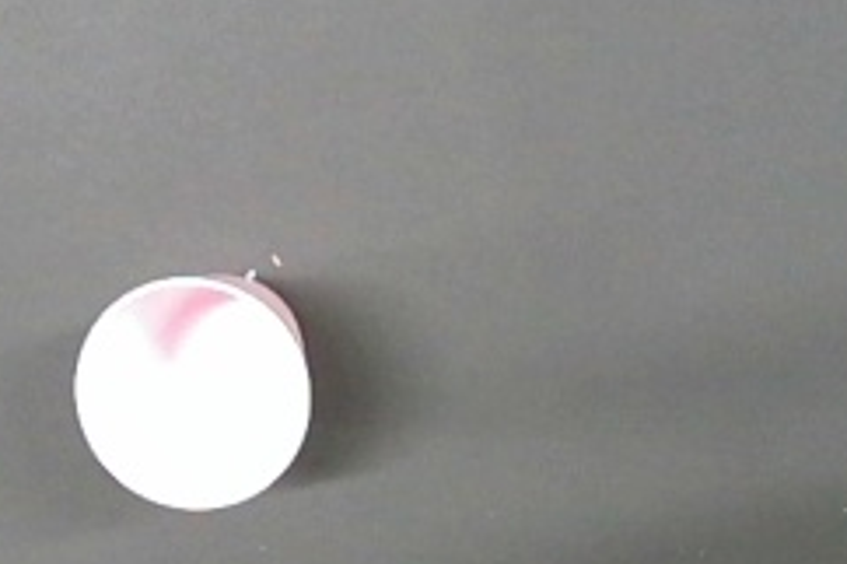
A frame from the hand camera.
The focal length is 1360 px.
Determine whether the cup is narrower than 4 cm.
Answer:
no
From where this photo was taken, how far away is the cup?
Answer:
approximately 44.8 cm
